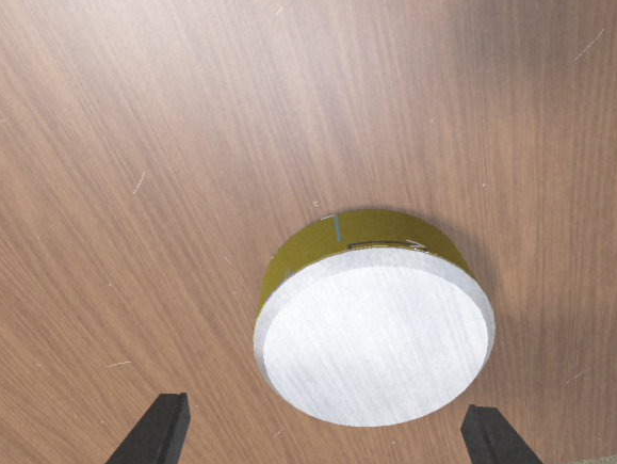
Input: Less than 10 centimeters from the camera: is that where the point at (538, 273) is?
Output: No
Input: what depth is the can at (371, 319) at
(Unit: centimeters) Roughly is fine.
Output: 13 centimeters
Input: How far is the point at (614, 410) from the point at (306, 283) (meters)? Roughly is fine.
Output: 0.19 meters
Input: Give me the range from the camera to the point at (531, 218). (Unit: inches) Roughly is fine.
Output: 6 inches
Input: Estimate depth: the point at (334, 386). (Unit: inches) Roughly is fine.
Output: 6 inches
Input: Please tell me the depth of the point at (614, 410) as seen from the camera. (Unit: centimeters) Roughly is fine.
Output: 21 centimeters
